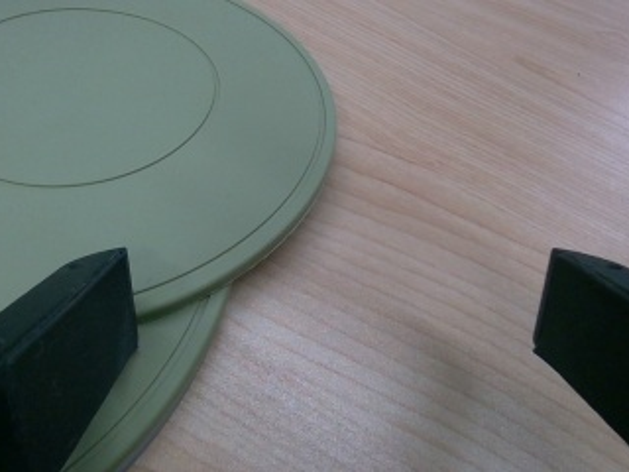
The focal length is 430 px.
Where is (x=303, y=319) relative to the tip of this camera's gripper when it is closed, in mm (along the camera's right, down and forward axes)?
(-7, 14, 4)

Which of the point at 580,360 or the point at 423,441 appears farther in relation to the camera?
the point at 423,441

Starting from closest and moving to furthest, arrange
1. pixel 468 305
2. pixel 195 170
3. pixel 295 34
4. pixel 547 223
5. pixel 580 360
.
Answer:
pixel 580 360, pixel 195 170, pixel 468 305, pixel 547 223, pixel 295 34

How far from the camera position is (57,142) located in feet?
0.329

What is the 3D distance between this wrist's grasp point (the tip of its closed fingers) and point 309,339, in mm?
20

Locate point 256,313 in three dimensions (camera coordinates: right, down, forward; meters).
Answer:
(-0.016, 0.021, 0.115)

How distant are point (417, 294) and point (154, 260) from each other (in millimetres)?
75

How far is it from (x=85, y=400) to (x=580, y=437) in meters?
0.118

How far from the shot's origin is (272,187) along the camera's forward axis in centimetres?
10.5

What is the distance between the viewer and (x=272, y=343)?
0.367 ft

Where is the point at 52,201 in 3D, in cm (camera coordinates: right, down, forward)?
(-5.9, -0.8, 9.3)

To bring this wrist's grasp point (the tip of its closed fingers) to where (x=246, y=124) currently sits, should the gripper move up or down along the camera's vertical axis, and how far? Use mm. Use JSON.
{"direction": "up", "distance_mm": 39}

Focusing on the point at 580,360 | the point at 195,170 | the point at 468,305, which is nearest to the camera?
the point at 580,360

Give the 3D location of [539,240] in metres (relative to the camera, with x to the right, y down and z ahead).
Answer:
(0.075, 0.002, 0.145)

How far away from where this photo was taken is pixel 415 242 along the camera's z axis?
0.136 metres

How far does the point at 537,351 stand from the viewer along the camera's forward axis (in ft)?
0.298

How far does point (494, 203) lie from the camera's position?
5.93 inches

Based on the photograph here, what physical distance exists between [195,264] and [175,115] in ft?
0.150

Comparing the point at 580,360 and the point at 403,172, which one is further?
the point at 403,172

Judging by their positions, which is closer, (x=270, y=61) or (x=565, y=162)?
(x=270, y=61)

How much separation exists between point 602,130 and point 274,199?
0.511ft

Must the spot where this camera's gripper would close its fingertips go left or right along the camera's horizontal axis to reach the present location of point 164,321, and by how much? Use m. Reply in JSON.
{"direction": "left", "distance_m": 0.036}

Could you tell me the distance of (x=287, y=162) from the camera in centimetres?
11.2

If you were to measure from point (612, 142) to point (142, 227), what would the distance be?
0.608ft

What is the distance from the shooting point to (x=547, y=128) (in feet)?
0.581

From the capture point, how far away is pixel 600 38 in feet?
0.731

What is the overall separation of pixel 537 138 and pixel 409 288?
0.093m
